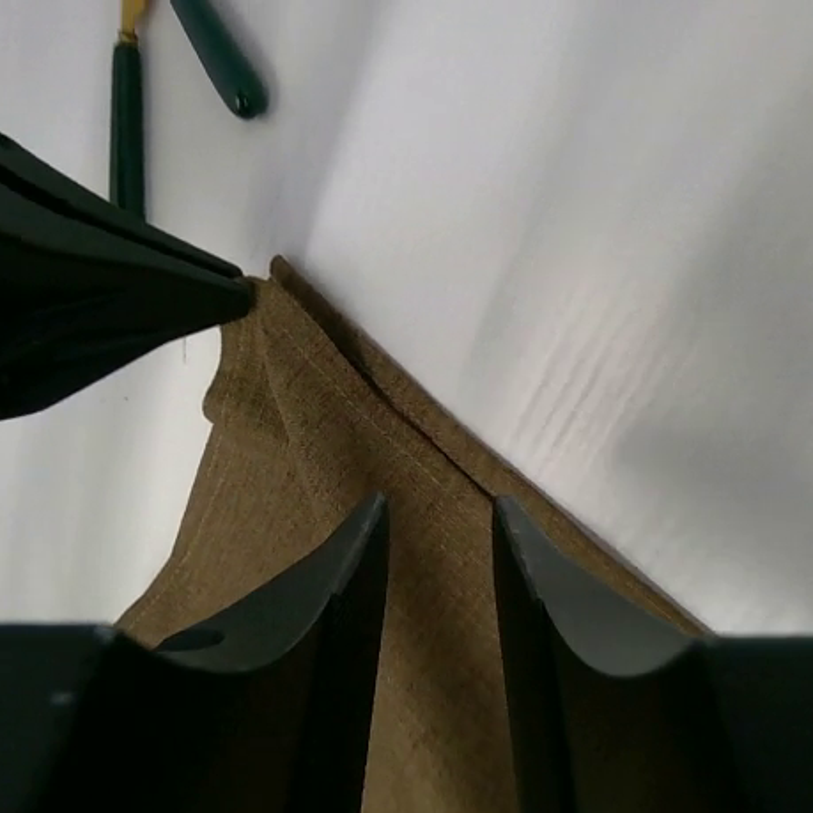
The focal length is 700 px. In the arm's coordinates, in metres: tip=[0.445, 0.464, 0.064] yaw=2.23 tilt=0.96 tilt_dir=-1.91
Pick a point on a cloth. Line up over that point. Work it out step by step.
Cloth: at (323, 424)
Where the gripper would land: (552, 474)
Gap right in the image ≈ -0.079 m
Gap up in the image ≈ 0.008 m
Image right, in the arm's axes = (cos(yaw), sin(yaw)) = (cos(2.23), sin(2.23)) = (-0.612, 0.790)
Image up, in the arm's axes = (-sin(yaw), cos(yaw)) = (-0.790, -0.612)
Move = gap right · image right + gap up · image up = -0.079 · (-0.612, 0.790) + 0.008 · (-0.790, -0.612) = (0.042, -0.067) m
Goal = tip + move = (0.445, 0.464) + (0.042, -0.067) = (0.487, 0.397) m
Length of the move = √(0.042² + (-0.067)²) = 0.079 m
Already lined up (within 0.02 m)? 0.079 ≥ 0.02, so no
